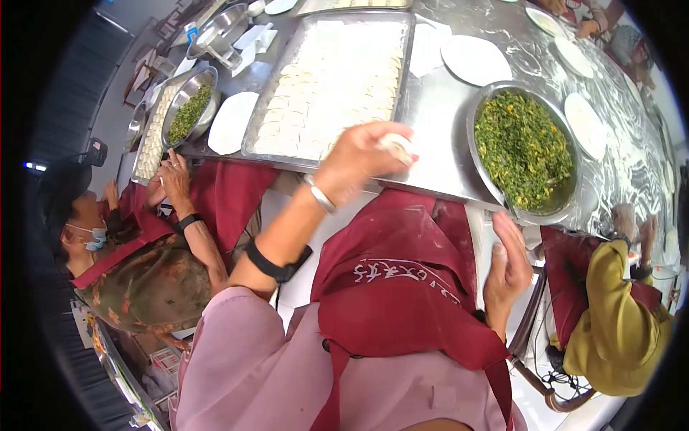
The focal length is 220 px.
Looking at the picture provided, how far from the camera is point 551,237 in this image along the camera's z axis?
50.7cm

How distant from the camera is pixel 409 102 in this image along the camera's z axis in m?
0.43

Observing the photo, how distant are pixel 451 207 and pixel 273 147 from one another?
43.5 centimetres

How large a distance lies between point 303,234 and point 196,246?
1.104 feet

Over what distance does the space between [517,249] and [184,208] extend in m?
0.65

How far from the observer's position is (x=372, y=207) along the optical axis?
0.49m

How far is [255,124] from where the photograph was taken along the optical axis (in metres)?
0.45

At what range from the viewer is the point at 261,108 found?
44.7cm

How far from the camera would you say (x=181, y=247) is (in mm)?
384

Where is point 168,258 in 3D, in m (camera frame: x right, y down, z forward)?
(-0.409, 0.091, 0.335)

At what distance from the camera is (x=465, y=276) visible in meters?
0.41

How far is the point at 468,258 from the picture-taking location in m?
0.45

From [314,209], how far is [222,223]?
408 millimetres

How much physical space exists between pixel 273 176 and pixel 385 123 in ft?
1.72

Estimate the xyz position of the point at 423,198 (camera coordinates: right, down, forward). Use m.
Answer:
(0.154, -0.041, 0.526)

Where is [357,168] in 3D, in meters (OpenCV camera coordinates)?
(-0.003, -0.051, 0.235)

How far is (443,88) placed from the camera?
1576 mm
